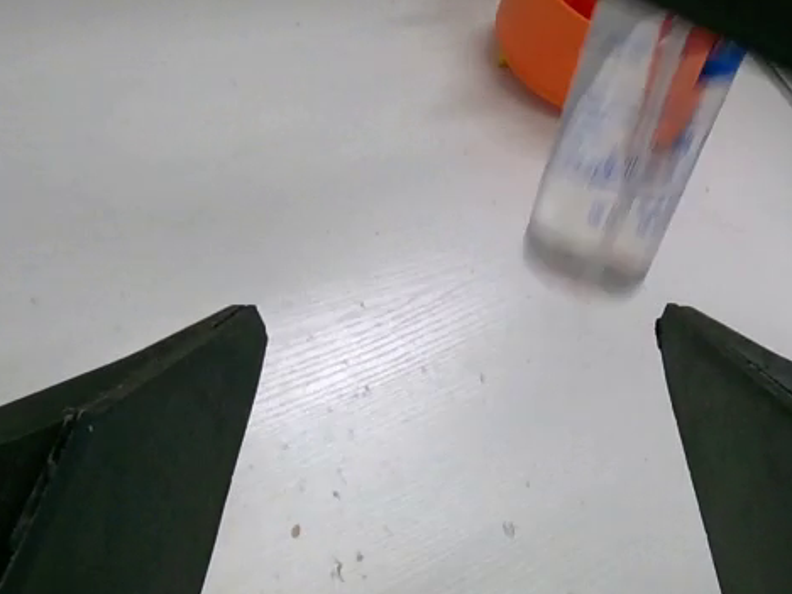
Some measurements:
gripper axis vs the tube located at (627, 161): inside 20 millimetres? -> No.
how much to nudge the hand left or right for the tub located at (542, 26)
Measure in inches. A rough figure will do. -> Right by 2 inches.
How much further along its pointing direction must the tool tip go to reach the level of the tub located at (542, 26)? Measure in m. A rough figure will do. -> 0.33 metres.
